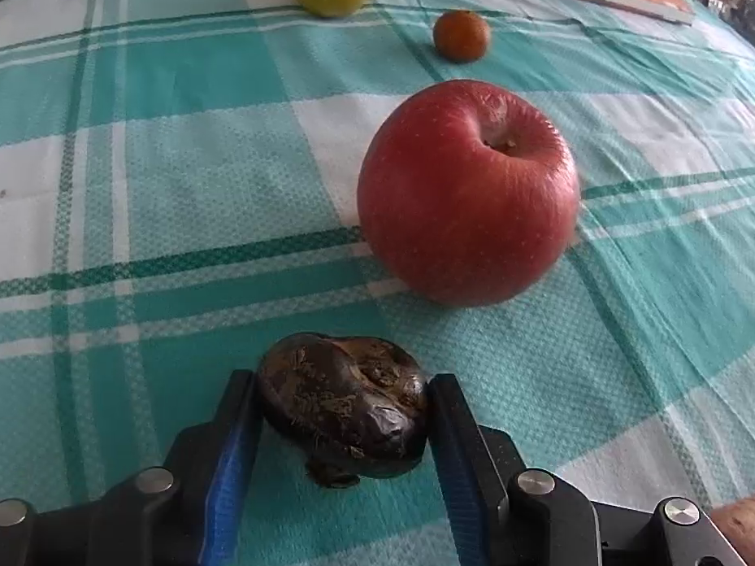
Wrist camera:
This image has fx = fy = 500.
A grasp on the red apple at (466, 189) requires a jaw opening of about 2.4 inches.
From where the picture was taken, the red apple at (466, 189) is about 4.8 inches away.
